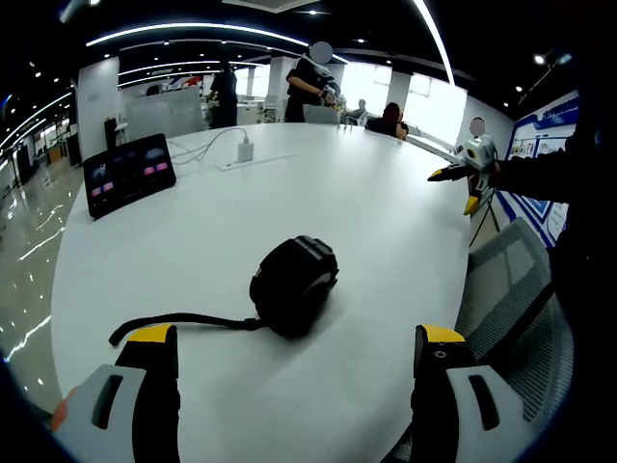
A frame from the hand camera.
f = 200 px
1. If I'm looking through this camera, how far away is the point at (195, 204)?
The depth is 35.4 centimetres.
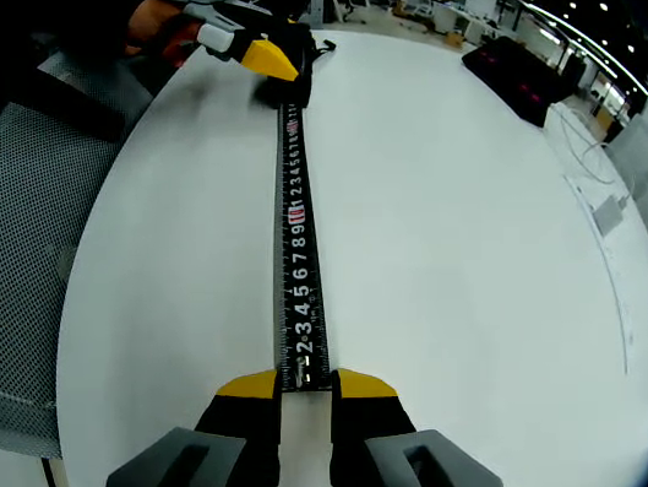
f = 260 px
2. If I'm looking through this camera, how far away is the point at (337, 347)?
The depth is 13.3 centimetres.
